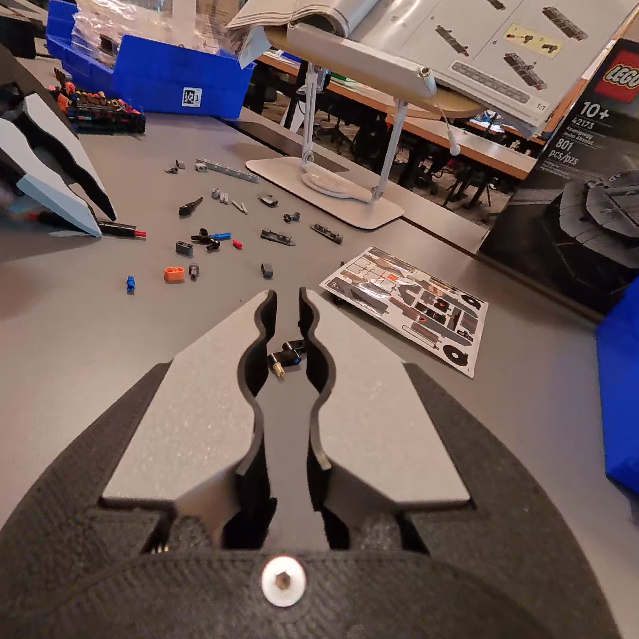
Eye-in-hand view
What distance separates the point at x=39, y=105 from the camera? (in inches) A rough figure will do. It's roughly 11 inches from the lens.
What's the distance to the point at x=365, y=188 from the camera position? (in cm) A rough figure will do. Estimated at 66 centimetres.
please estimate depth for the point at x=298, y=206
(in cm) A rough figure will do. It's 50 centimetres away.
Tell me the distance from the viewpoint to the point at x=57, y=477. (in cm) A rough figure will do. It's about 6 centimetres away.
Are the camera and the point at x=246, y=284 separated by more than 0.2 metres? Yes.
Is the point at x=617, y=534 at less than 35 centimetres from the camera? Yes.
